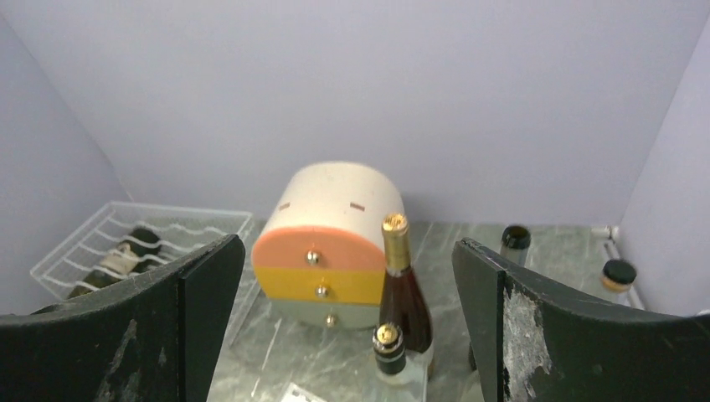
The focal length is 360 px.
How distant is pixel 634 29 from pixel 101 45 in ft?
3.052

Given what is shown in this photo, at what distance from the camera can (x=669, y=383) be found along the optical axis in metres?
0.049

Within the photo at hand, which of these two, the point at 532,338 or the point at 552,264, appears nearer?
the point at 532,338

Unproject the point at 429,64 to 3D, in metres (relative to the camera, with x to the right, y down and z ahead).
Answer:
(0.114, -0.229, 0.614)

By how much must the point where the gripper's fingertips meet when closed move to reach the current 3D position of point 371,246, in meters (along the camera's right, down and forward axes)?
(0.019, 0.045, 0.344)

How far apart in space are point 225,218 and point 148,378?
736 millimetres

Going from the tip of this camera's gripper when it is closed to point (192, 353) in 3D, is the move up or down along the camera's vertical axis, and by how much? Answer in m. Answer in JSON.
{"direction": "down", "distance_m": 0.026}

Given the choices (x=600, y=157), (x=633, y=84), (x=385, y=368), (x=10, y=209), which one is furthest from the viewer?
(x=10, y=209)

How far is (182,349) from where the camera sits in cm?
9.9

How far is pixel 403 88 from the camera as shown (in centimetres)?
65.0

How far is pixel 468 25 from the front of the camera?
0.565 m

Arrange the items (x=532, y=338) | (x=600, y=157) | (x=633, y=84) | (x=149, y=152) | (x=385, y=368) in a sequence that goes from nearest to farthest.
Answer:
(x=532, y=338), (x=385, y=368), (x=633, y=84), (x=600, y=157), (x=149, y=152)

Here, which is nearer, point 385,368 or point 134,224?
point 385,368

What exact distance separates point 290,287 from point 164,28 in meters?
0.525

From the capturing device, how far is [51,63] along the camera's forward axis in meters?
0.754

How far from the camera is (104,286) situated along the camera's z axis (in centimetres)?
72.5

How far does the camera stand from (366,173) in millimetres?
602

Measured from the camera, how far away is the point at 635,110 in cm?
59.8

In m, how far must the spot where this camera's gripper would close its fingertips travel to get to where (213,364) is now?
0.064

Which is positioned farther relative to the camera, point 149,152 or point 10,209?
point 149,152

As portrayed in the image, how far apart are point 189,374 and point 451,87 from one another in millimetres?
620

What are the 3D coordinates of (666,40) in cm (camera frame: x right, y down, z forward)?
(44.7, -23.3, 52.7)

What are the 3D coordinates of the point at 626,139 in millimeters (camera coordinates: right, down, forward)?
(465, -105, 630)

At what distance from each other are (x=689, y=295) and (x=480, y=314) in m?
0.620

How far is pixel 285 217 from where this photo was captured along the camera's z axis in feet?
1.735

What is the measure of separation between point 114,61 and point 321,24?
17.66 inches

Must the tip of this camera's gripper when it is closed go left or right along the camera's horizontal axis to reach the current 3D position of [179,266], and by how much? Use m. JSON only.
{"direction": "left", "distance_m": 0.047}
